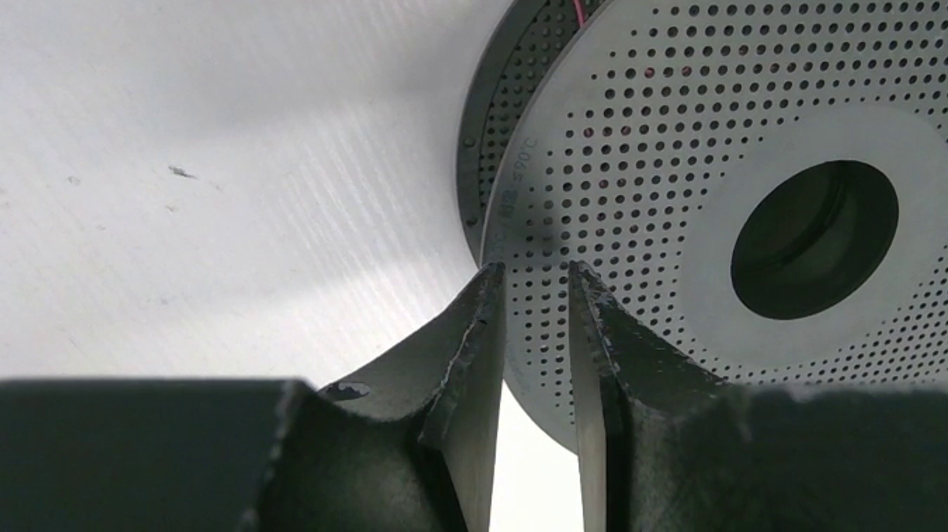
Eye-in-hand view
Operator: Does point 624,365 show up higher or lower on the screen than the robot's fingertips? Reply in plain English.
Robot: Point 624,365 is lower in the picture.
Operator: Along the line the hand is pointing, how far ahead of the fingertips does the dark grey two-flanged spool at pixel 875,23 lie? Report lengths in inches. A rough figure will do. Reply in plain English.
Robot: In the pointing direction, the distance still to close between the jaws and the dark grey two-flanged spool at pixel 875,23 is 2 inches.
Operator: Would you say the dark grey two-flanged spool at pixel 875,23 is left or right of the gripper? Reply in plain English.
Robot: The lateral correction needed for the dark grey two-flanged spool at pixel 875,23 is to the right.
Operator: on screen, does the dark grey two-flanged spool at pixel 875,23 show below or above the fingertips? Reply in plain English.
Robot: The dark grey two-flanged spool at pixel 875,23 appears above the fingertips in the frame.
